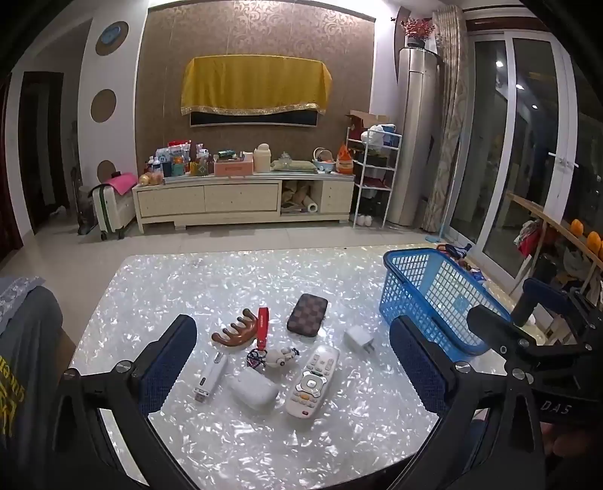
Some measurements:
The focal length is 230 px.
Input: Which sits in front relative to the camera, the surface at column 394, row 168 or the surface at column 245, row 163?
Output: The closer one is the surface at column 245, row 163.
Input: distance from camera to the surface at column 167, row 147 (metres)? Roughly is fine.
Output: 1.5 m, roughly.
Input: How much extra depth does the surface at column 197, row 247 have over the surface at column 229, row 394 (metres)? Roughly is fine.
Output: I'd say 1.2 m.
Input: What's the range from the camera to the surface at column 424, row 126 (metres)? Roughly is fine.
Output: It's roughly 1.6 m from the lens.
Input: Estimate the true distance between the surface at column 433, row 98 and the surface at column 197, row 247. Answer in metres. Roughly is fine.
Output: Close to 2.3 m.
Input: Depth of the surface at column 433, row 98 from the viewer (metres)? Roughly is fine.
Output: Somewhere near 1.5 m.
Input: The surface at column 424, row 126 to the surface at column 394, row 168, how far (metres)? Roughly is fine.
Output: Close to 0.5 m.
